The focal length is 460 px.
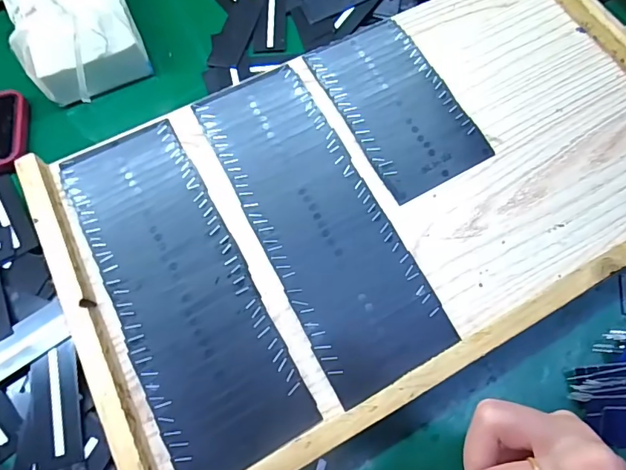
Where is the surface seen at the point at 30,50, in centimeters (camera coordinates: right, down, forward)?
(-22.7, -14.9, 41.2)

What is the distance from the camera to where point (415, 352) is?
30.7 centimetres

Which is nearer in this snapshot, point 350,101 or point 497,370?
point 497,370

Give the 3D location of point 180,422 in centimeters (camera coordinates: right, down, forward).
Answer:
(-8.2, 11.9, 30.2)

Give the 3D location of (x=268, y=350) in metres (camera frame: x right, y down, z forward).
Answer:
(-0.029, 0.078, 0.315)

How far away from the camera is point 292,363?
315 mm

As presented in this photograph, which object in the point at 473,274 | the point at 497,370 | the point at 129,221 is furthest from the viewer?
the point at 129,221

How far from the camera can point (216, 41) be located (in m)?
0.463

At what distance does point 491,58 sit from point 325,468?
36.0cm

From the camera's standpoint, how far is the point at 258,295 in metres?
0.337

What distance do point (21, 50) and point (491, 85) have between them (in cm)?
38.7

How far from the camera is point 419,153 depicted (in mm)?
367

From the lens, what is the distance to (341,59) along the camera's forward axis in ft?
1.353

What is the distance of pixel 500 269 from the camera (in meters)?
0.327

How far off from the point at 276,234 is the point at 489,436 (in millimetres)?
215

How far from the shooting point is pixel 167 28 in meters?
0.480

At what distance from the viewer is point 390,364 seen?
30.6cm

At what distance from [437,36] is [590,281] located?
0.837ft

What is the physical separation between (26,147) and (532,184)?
429mm

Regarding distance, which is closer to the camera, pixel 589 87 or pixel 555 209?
pixel 555 209

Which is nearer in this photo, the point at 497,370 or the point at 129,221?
the point at 497,370

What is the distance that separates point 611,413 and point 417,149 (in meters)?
0.232

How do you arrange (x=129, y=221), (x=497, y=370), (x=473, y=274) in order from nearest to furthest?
(x=497, y=370) → (x=473, y=274) → (x=129, y=221)
